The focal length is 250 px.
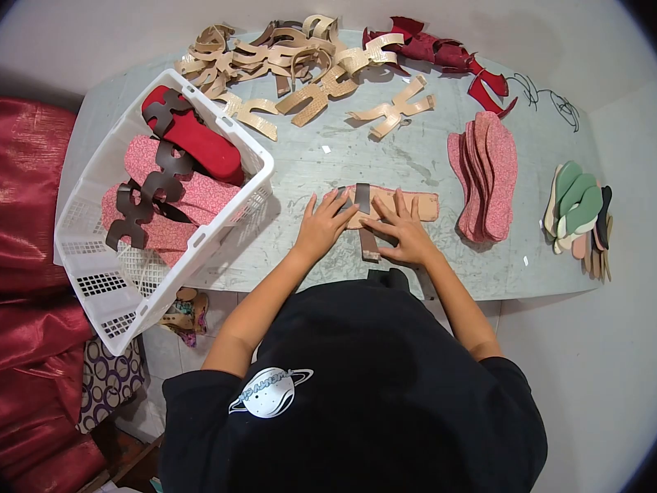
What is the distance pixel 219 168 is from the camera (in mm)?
361

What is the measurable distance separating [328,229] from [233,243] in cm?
20.0

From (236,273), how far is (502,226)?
1.760 ft

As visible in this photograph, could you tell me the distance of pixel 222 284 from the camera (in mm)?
483

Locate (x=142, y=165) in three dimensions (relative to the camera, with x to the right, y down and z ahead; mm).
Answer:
(-315, -140, 330)

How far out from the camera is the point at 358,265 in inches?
19.47

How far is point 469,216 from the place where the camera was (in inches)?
18.16

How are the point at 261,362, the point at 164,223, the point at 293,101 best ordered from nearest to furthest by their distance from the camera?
the point at 261,362 < the point at 164,223 < the point at 293,101

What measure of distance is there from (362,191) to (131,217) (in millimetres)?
434

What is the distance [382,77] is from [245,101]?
327mm

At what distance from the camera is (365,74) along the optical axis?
49.4cm

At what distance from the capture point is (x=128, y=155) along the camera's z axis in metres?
0.313

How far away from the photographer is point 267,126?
0.489 m

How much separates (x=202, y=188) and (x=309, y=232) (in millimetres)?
207

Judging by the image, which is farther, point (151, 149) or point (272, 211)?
point (272, 211)

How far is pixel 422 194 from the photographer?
0.493 meters

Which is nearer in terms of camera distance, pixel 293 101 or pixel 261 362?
pixel 261 362

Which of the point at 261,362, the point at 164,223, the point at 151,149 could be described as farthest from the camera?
the point at 164,223

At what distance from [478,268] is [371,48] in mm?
533

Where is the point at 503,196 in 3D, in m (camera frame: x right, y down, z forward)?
(0.342, -0.097, 0.401)

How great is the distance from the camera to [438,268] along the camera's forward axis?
0.421 meters

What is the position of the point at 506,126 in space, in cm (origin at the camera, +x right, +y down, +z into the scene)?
(49.2, -32.6, 50.6)

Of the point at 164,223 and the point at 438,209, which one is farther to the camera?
the point at 438,209
